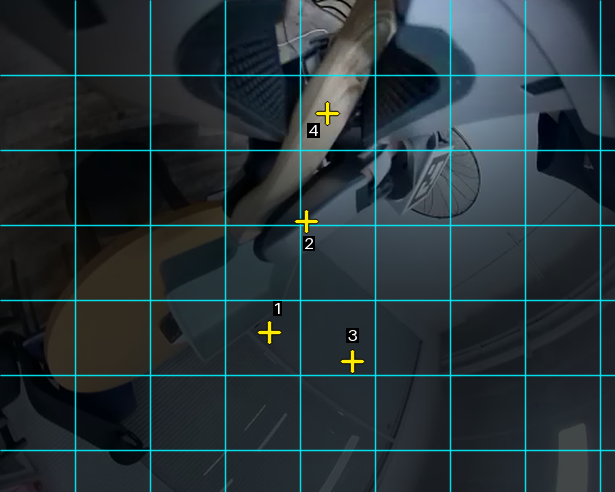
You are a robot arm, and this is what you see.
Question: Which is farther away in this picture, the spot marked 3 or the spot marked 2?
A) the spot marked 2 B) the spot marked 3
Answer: B

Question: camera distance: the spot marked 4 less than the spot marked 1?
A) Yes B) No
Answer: A

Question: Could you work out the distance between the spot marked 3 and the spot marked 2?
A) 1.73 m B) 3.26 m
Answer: A

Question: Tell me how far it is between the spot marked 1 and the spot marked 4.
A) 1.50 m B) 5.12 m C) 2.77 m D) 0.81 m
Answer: A

